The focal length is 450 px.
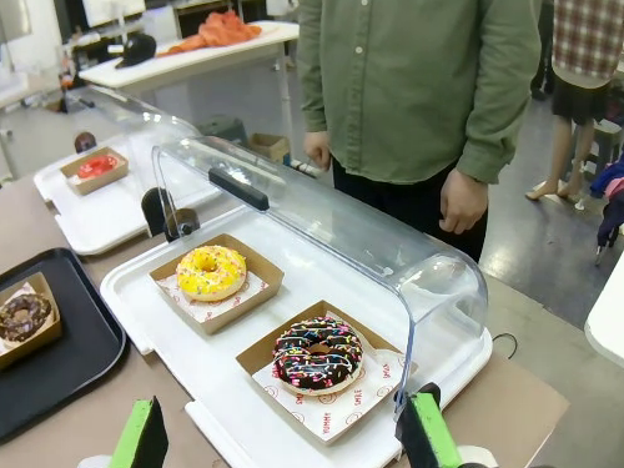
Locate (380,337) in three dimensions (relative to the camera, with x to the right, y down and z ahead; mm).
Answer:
(73, 111, 472)

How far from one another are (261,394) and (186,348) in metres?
0.117

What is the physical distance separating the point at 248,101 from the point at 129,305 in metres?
3.119

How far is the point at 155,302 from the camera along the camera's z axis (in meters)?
0.582

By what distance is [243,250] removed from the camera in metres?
0.624

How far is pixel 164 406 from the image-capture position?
17.70 inches

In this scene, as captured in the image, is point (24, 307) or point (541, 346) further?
point (541, 346)

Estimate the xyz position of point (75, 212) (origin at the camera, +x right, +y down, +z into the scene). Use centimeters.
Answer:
(-46.7, -4.8, 81.2)

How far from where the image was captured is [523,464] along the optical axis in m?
0.361

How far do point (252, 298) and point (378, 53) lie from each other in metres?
0.432

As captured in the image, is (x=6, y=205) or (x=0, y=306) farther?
(x=6, y=205)

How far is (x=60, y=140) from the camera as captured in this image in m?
3.480

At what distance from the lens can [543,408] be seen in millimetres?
410

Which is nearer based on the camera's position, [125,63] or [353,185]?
[353,185]

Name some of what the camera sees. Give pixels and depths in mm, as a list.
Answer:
- red-glazed donut (97,165): 913 mm
- tray (69,360): 509 mm

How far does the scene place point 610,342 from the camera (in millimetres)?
465

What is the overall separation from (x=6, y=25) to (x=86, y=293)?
5512 mm

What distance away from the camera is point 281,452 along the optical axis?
39.6 cm
